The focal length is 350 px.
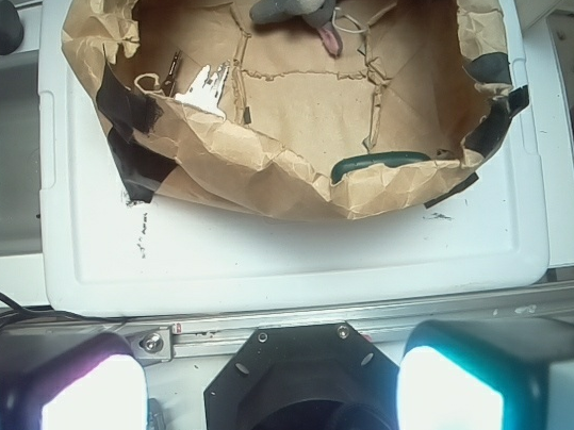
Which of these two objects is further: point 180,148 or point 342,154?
point 342,154

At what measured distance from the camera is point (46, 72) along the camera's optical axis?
0.951 feet

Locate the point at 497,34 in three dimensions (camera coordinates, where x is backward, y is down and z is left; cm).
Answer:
(-18.7, -9.7, -11.3)

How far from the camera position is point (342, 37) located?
0.294 metres

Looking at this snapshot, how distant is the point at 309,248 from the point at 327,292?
0.038 meters

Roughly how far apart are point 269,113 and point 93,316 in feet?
0.744

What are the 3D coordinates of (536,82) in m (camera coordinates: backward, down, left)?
(-0.310, -0.118, -0.221)

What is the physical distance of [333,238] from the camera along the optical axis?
11.45 inches

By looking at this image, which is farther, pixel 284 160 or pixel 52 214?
pixel 52 214

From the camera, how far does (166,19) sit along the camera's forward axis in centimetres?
27.9

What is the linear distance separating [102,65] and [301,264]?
197 millimetres

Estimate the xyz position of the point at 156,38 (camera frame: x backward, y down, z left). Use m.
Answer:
(-0.279, -0.144, 0.106)

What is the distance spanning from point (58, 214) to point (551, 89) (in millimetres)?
448

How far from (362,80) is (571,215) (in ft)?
0.721

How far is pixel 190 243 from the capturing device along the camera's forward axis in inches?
11.25

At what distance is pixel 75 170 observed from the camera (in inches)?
11.23

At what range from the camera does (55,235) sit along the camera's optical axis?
0.926 ft

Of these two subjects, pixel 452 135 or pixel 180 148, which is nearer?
pixel 180 148

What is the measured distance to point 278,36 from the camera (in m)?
0.292

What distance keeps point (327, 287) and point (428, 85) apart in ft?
0.607

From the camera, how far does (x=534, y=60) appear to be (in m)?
0.311
